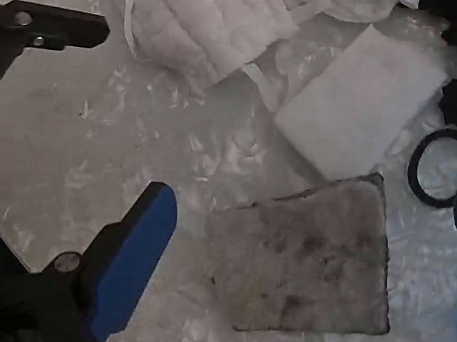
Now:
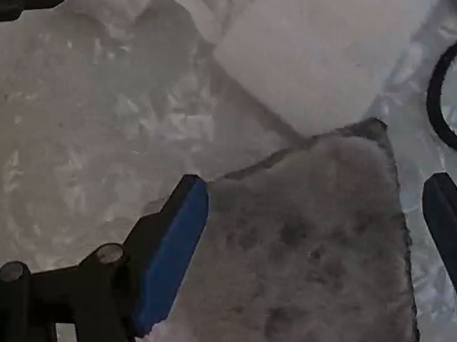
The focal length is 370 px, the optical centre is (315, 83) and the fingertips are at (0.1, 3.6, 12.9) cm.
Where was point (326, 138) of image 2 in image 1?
[344, 182]
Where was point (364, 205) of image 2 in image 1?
[363, 228]
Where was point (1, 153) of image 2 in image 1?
[66, 159]
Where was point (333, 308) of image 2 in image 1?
[332, 300]
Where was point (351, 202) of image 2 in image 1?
[356, 225]
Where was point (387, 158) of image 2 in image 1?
[382, 198]
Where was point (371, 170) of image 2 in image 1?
[372, 204]
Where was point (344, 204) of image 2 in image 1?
[351, 227]
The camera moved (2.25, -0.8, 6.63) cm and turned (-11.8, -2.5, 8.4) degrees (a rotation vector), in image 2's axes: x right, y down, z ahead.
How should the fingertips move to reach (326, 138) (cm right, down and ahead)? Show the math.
Same point in image 1: (344, 182)
Lens distortion: small
Without the rotation = (344, 182) rotated by (11.8, 2.5, -8.4) degrees = (367, 98)
Parallax in x = 367 − 326 = 41 px
Pixels from centre = 367 − 315 = 52 px
Depth = (focal length × move right − pixels from centre × move ahead) ÷ parallax = (370 × 2.25 − 52 × 6.63) ÷ 41 = (832.5 − 344.76) ÷ 41 = 487.74 ÷ 41 = 11.9 cm
Right of the camera = (x − centre x) × depth ÷ focal length = (326 − 315) × 11.9 ÷ 370 = 0.4 cm
Down from the camera = (y − centre y) × depth ÷ focal length = (138 − 83) × 11.9 ÷ 370 = 1.8 cm
Offset = (right, down, depth) − fingertips = (0.4, 1.8, 11.9) − (0.1, 3.6, 12.9) = (0.3, -1.8, -1.0) cm
Is that point where the fingertips would close? no
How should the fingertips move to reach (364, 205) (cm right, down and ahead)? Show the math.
Same point in image 1: (363, 228)
Lens distortion: too large to triangulate
Depth by eye ≈ 11.5 cm
Right of the camera ≈ 1.6 cm
Down from the camera ≈ 4.0 cm
Offset = (right, down, depth) − fingertips = (1.6, 4.0, 11.5) − (0.1, 3.6, 12.9) = (1.5, 0.4, -1.4) cm
Is that point where the fingertips would close? yes
